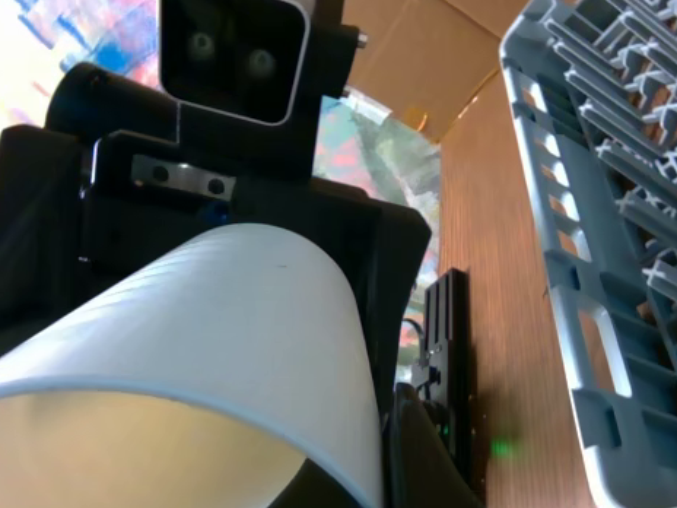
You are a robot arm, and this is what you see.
Question: What's the distance to pixel (658, 145) from the camera position (millimeters)?
Answer: 343 millimetres.

Question: Could you check if pixel (235, 412) is closer to the camera than 140 millimetres? Reply YES or NO.
Answer: YES.

Question: Roughly how far is pixel (664, 323) from pixel (235, 412) in the actual scene (millimeters)?
Answer: 311 millimetres.

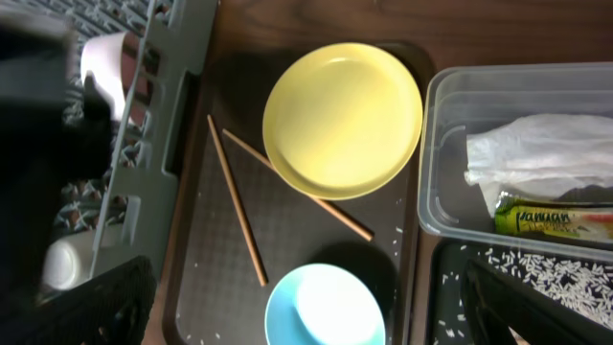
Question: What's the distance to pixel (507, 150) from the camera position (millimeters)?
Answer: 287 millimetres.

Question: Could you check if pixel (547, 206) is closer to the camera than 210 millimetres? Reply YES or NO.
Answer: NO.

Question: Roughly how far is pixel (599, 164) from pixel (575, 57) in the actual scene (millimeters)?
Answer: 115 millimetres.

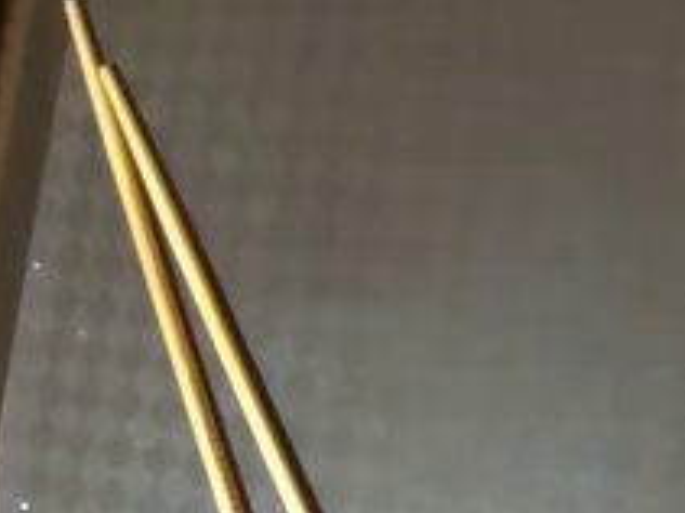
Question: What's the distance to pixel (170, 150) from the camera position (millimeters)?
Answer: 411 millimetres.

Question: Could you check if pixel (264, 167) is closer to the camera than 640 millimetres? Reply YES or NO.
Answer: YES.

Question: Roughly how far is pixel (469, 459) from pixel (323, 362) in the actual scene (millimeters)?
Answer: 62 millimetres.

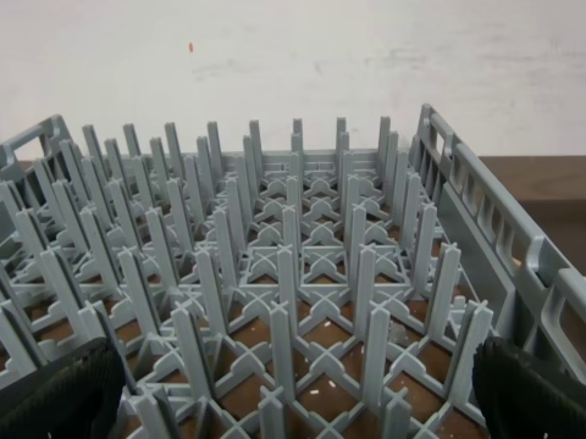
Question: What's the distance to pixel (521, 138) from the camera position (millimeters)?
Answer: 571 millimetres.

Question: Could you check if pixel (521, 407) is closer to the camera than 120 millimetres? Reply YES or NO.
Answer: YES.

Question: Roughly how far is pixel (521, 407) from pixel (446, 99) in the actual scene (millimeters)?
Answer: 548 millimetres.

